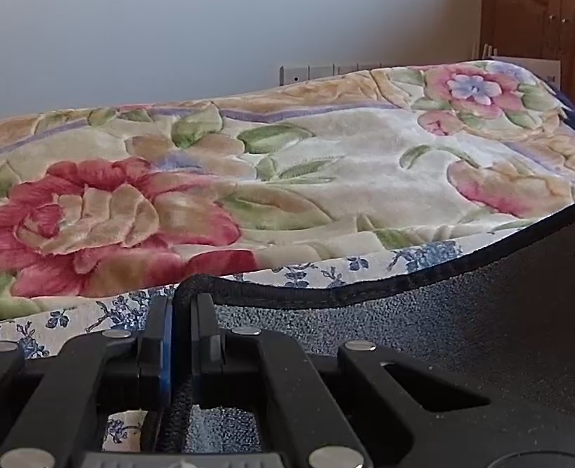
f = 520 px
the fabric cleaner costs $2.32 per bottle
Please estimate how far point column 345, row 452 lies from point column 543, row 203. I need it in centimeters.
52.6 cm
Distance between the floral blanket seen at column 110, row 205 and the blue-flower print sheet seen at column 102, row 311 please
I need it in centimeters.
19.4 cm
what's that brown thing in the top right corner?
it looks like a piece of wooden furniture or a door.
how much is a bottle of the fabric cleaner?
$2.32 per bottle
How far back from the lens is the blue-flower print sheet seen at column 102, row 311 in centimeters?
33.3 cm
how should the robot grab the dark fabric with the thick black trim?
pinch it gently by the edge
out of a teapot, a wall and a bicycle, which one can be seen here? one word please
wall
